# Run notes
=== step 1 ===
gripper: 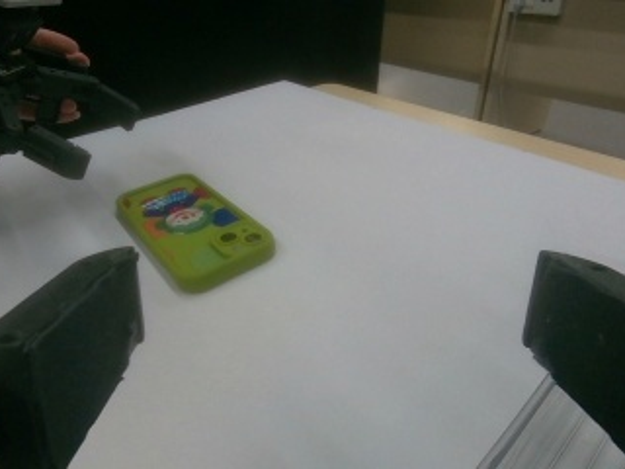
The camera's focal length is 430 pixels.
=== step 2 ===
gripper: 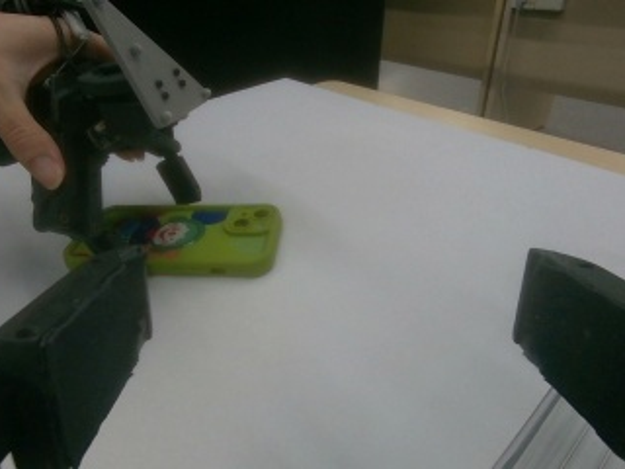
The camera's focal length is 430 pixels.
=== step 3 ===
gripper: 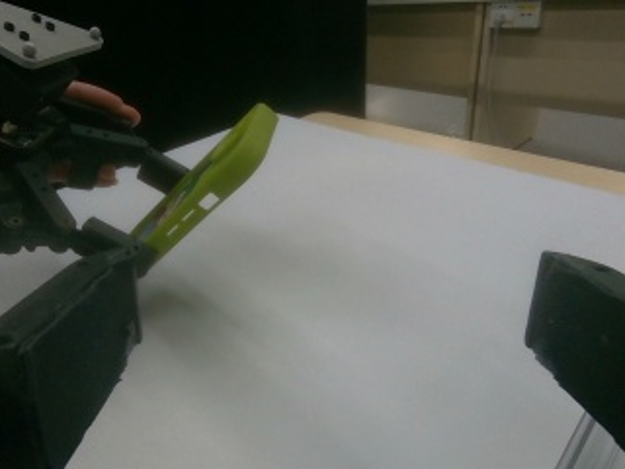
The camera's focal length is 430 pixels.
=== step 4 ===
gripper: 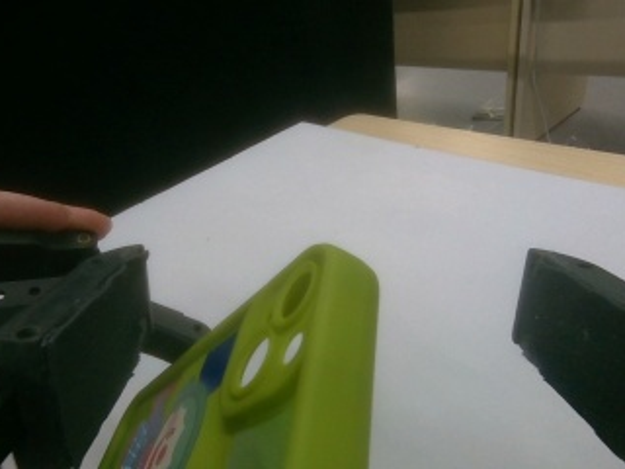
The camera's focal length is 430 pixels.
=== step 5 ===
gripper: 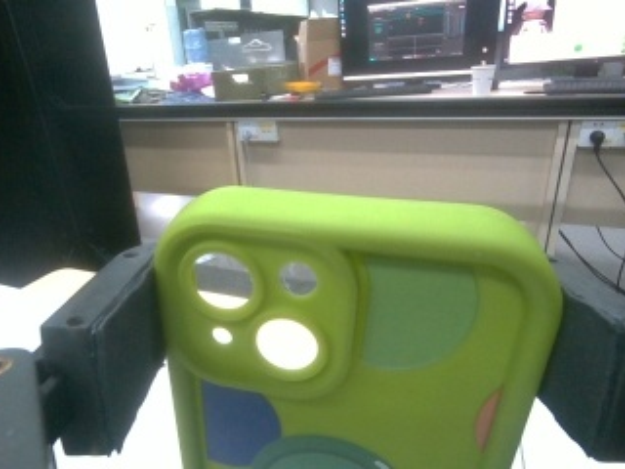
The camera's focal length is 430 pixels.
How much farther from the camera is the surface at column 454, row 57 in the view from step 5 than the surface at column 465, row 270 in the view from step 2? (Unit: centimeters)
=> 148.5 cm.
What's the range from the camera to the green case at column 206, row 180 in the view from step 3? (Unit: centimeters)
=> 20.3 cm.
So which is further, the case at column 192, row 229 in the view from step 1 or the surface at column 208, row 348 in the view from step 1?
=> The case at column 192, row 229 in the view from step 1.
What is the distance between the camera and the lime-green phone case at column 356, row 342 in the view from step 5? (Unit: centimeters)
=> 8.5 cm.
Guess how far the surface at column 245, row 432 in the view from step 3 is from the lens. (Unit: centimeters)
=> 21.2 cm.
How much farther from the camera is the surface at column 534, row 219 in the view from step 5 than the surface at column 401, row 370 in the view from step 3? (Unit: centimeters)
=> 131.1 cm.
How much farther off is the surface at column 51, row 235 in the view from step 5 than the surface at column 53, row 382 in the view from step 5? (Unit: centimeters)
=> 141.3 cm.
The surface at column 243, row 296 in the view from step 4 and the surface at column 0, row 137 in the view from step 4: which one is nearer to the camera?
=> The surface at column 243, row 296 in the view from step 4.
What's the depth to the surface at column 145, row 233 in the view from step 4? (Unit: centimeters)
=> 41.2 cm.
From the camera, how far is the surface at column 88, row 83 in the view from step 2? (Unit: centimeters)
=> 22.4 cm.
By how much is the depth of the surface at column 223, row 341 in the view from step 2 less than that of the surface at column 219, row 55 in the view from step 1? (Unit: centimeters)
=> 83.9 cm.
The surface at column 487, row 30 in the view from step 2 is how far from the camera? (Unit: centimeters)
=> 162.8 cm.
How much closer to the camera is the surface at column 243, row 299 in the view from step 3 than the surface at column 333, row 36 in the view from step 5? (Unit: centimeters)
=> 151.4 cm.
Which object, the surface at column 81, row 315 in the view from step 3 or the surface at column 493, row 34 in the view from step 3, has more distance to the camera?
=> The surface at column 493, row 34 in the view from step 3.
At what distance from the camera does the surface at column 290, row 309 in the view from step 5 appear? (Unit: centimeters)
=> 8.4 cm.
